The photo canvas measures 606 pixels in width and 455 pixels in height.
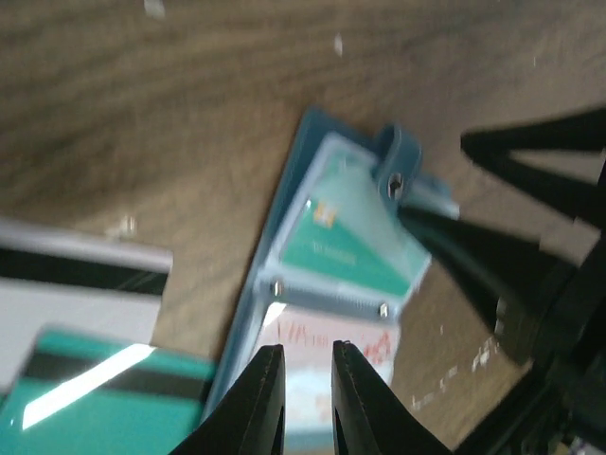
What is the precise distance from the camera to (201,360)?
6.18 inches

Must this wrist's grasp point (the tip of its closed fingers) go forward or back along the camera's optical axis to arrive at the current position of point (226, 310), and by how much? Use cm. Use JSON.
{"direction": "forward", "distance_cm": 6.4}

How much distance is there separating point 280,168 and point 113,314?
8.6 centimetres

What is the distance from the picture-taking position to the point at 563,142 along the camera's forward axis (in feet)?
0.48

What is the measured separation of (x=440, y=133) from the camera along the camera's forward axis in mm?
208

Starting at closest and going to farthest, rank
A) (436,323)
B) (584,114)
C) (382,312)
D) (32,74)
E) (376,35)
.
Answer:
(32,74) < (584,114) < (376,35) < (382,312) < (436,323)

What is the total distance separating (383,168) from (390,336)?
0.09m

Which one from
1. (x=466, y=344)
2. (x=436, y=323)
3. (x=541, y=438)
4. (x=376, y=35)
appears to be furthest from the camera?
(x=541, y=438)

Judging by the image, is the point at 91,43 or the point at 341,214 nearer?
the point at 91,43

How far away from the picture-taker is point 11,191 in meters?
0.11

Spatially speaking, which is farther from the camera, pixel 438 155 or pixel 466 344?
pixel 466 344

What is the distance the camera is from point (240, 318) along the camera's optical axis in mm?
157

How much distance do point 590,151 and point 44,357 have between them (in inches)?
8.30

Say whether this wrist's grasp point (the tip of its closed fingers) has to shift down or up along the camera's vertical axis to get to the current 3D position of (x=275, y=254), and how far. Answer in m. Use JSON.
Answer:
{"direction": "up", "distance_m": 0.025}

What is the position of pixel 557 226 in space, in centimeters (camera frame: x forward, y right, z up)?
(31.0, 21.1, 0.4)

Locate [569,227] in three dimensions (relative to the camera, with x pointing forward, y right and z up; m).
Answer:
(0.323, 0.231, 0.003)

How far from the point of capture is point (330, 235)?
165 mm

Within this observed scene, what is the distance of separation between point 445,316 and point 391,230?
10.4 cm

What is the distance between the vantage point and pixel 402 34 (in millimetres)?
179

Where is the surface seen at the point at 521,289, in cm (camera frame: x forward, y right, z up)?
(10.9, 6.3, -1.7)

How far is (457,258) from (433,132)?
0.311 ft

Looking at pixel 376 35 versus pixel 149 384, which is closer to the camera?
pixel 149 384

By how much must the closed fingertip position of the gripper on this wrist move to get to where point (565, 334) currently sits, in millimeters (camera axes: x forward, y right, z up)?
(11, 75, 5)

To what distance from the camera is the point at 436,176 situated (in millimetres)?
214

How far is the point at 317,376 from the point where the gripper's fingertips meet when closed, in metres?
0.09

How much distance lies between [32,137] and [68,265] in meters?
0.04

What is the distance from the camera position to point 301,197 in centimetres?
15.2
